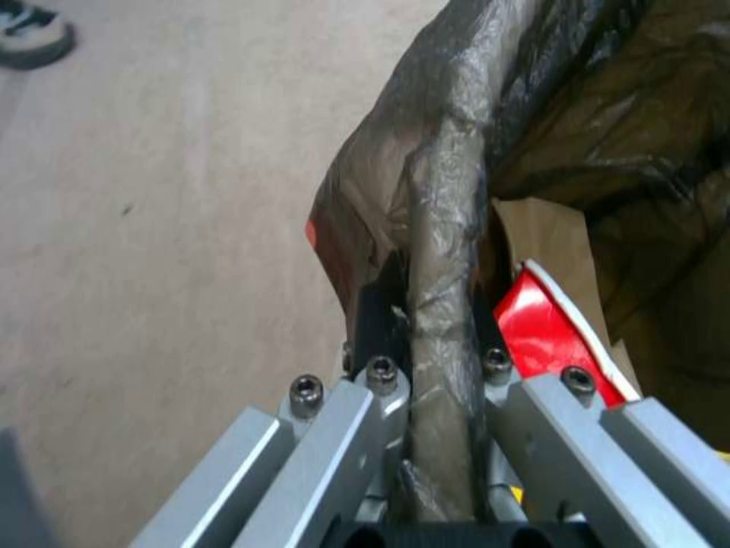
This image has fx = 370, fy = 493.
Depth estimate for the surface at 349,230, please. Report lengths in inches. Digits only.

6.6

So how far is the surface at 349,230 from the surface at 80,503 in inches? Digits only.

19.4

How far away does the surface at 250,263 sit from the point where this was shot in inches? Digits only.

23.7

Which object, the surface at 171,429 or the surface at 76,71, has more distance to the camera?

surface at 76,71

